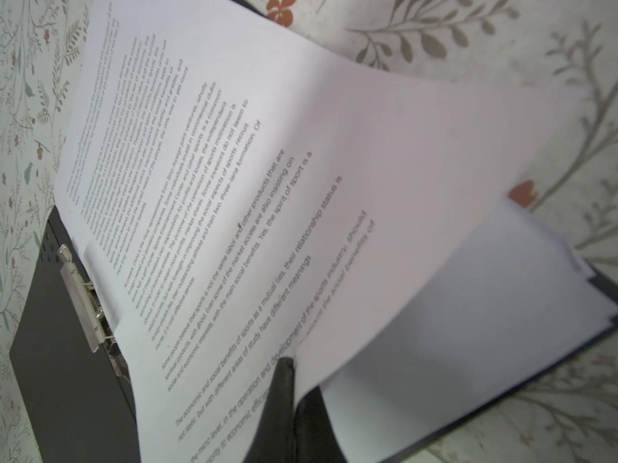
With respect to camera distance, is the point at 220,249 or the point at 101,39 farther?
the point at 101,39

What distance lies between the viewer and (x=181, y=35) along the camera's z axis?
141mm

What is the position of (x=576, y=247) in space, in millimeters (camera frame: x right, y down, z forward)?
(73, 4, 75)

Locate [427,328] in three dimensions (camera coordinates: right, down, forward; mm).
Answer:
(41, 31, 93)

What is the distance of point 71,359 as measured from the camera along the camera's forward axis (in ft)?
0.791

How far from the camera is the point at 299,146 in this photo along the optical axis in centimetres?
11.0

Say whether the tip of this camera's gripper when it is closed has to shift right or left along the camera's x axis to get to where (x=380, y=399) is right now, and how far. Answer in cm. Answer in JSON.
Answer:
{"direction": "right", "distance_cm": 3.3}

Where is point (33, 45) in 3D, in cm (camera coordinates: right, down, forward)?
(-29.5, -18.6, 25.8)

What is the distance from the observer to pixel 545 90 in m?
0.076

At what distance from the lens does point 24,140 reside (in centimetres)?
28.4

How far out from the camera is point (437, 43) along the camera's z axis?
0.286 feet

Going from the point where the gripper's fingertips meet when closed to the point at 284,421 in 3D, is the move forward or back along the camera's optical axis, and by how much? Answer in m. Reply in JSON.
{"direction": "back", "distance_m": 0.030}

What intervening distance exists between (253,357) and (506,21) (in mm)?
153

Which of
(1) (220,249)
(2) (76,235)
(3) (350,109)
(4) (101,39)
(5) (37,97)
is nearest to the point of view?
(3) (350,109)

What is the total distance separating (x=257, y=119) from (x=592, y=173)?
0.115m

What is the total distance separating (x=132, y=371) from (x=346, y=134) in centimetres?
20.3

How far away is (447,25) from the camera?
8.6 cm

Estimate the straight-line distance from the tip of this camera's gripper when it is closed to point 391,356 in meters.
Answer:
0.037

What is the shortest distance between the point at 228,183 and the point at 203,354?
90 mm

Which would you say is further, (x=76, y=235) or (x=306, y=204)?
(x=76, y=235)

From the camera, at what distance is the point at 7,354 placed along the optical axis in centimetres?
36.3

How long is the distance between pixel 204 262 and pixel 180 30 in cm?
12.4

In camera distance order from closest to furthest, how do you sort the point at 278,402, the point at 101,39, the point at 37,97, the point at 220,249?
the point at 278,402
the point at 220,249
the point at 101,39
the point at 37,97

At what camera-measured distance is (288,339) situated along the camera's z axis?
0.117 meters

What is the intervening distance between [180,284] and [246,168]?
0.259ft

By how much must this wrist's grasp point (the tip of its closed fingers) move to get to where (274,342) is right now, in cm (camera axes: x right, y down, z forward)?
(-1.1, 0.0, 2.6)

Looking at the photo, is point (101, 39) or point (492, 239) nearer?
point (492, 239)
